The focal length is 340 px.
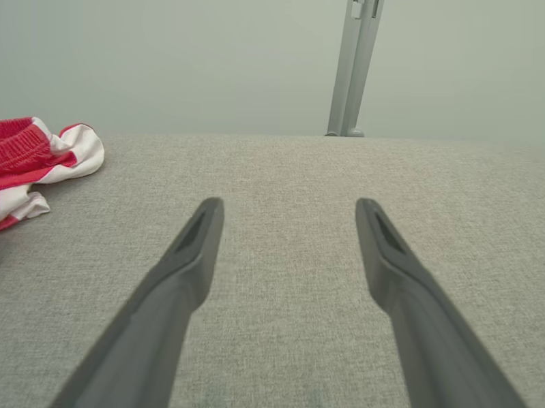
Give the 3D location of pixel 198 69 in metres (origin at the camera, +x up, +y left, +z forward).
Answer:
(0.257, 0.141, 0.627)

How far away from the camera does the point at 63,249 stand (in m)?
0.224

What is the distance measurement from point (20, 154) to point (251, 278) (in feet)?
0.641

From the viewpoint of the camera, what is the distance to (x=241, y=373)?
0.168 meters

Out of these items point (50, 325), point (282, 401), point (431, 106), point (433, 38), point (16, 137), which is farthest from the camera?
point (431, 106)

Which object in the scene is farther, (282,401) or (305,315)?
(305,315)

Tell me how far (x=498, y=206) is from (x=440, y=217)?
0.067m

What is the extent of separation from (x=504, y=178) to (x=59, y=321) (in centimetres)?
39.7

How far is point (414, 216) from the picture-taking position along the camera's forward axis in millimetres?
269

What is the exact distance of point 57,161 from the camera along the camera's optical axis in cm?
27.4

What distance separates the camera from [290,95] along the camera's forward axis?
0.669 metres

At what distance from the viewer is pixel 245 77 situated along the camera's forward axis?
0.642 m

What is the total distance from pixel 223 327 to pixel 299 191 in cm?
13.9

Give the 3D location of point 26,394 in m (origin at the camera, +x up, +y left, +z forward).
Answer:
(-0.089, 0.115, 0.156)

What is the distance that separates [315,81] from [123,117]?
0.394 m

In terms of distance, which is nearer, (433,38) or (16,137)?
(16,137)

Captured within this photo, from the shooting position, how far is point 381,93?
2.278 ft

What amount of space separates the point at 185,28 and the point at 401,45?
41.2 cm

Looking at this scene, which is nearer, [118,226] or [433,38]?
[118,226]

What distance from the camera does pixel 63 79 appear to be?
617 mm

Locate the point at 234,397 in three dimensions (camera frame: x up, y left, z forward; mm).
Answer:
(-91, 18, 160)

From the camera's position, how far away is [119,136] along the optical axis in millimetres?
374

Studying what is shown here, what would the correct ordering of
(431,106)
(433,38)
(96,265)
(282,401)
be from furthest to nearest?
(431,106), (433,38), (96,265), (282,401)
